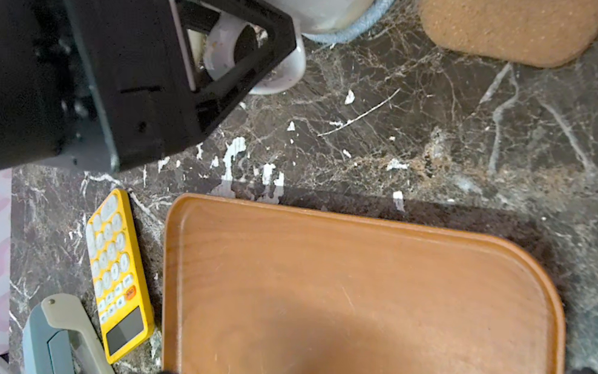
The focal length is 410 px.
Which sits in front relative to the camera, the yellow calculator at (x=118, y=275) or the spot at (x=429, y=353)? the spot at (x=429, y=353)
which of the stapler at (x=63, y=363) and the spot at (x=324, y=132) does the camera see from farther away the stapler at (x=63, y=363)
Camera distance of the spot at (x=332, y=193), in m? approx. 0.26 metres
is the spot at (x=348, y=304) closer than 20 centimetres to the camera no
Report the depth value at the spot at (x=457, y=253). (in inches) approx. 8 inches
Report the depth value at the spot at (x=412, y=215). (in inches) approx. 9 inches
